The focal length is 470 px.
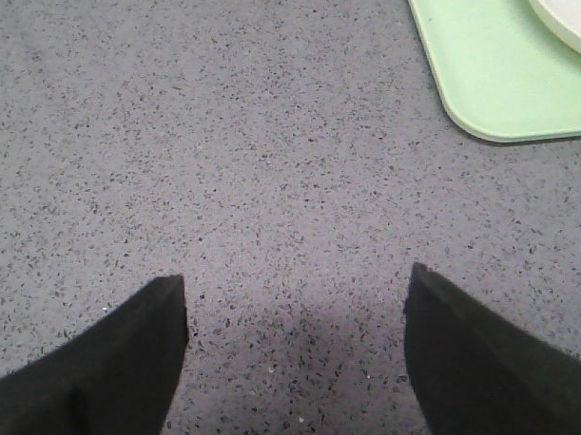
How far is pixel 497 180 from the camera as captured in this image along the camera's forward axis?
280 mm

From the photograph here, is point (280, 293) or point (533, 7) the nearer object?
point (280, 293)

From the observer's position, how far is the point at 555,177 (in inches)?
11.04

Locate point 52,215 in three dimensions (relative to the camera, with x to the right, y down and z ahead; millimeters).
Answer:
(-136, -2, 271)

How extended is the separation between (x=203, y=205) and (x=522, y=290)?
18.1 cm

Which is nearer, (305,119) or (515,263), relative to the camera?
(515,263)

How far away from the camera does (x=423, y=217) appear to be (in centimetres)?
26.9

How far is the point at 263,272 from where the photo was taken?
0.836 feet

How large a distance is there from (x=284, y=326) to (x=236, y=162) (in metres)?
0.104

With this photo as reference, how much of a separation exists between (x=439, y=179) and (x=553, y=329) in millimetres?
99

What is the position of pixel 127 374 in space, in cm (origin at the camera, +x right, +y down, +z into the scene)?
(-2.8, 2.7, 8.2)

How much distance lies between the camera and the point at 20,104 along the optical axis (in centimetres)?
30.7

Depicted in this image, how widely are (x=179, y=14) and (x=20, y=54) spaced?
11.4cm

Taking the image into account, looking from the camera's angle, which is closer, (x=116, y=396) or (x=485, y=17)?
(x=116, y=396)

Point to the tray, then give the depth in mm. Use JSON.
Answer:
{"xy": [493, 74], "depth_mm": 315}

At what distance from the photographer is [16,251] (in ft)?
0.859

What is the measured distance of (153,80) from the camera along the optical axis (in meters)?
0.315

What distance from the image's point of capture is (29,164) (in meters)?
0.286
